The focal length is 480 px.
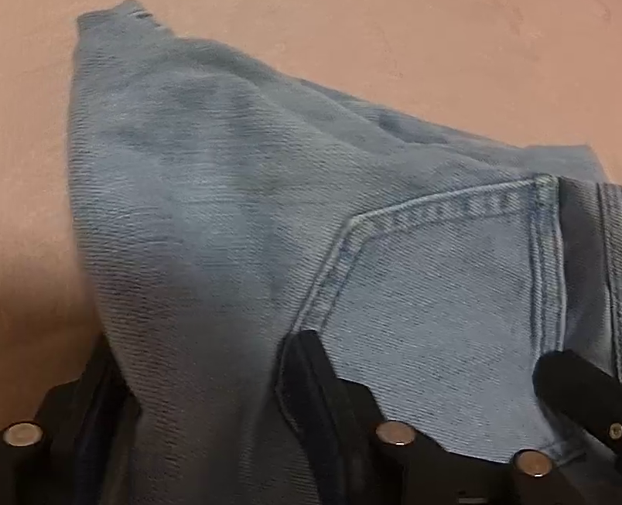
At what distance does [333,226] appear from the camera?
14.7 centimetres

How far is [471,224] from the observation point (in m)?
0.17

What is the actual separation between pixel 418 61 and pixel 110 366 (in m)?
0.18

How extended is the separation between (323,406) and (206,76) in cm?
11.1

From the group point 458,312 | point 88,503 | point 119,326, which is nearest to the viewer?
point 88,503

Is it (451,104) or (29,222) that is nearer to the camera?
(29,222)

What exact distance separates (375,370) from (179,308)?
0.06 metres

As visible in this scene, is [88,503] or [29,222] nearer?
[88,503]

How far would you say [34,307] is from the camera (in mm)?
118

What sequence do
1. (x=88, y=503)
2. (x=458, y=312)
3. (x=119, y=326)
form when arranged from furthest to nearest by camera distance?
(x=458, y=312)
(x=119, y=326)
(x=88, y=503)

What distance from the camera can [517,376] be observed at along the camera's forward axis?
0.16 metres

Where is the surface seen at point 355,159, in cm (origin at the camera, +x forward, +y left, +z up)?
(15.9, -1.5, 3.0)

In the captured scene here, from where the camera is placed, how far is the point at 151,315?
0.11 metres

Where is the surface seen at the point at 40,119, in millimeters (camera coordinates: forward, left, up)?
(132, 85, 42)

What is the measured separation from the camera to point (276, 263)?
0.448ft

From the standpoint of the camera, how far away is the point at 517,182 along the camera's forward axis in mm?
180

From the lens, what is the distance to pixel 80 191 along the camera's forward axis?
0.12 m

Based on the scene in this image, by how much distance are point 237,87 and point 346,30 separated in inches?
2.87

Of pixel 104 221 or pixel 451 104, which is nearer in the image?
pixel 104 221

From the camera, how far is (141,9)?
0.16 metres

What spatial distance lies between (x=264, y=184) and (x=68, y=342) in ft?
0.24

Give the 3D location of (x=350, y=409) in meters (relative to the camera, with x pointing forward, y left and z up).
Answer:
(0.093, -0.009, -0.031)

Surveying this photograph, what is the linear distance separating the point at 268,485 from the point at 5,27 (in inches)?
6.96
